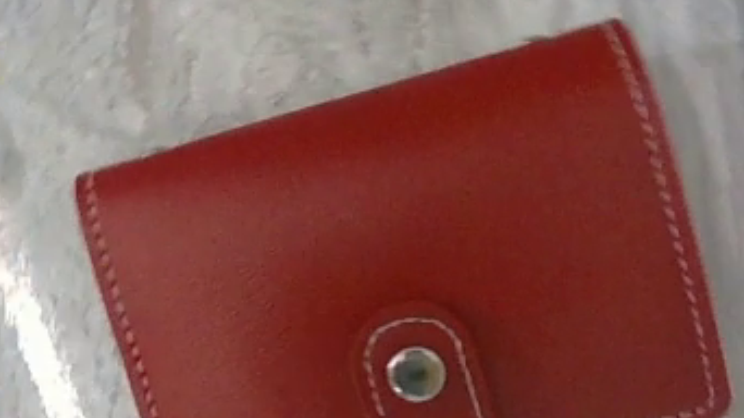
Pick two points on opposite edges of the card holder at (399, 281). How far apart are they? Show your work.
True size ≈ 10.4 cm
Edges: (132, 386), (689, 223)
Size in the image = √((689 − 132)² + (386 − 223)²) = 580 px
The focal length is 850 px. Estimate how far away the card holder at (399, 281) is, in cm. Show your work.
Distance from the camera = focal length × true size / size in the image = 850 × 10.4 / 580 = 15.2 cm
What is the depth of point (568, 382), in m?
0.15
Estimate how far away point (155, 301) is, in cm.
15.6
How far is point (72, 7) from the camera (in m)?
0.18
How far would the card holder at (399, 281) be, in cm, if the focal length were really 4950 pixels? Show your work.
Distance from the camera = focal length × true size / size in the image = 4950 × 10.4 / 580 = 88.8 cm
